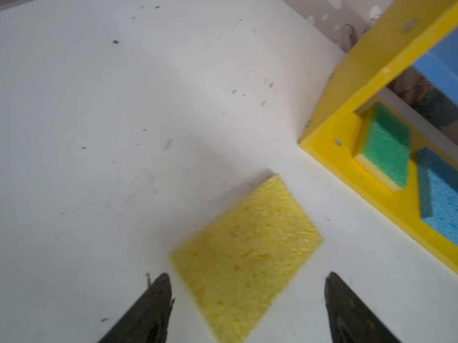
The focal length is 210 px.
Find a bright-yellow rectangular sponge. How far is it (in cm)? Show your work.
Location: (248, 254)
Edges: (198, 305), (310, 221)
Apparent size = sqrt((310 - 198)^2 + (305 - 221)^2) = 140 px
Physical size ≈ 11.9 cm
Distance from the camera = focal length * physical size / apparent size = 210 * 11.9 / 140 = 17.9 cm
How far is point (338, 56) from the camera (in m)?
0.405
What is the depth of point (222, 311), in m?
0.150
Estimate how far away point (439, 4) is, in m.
0.151
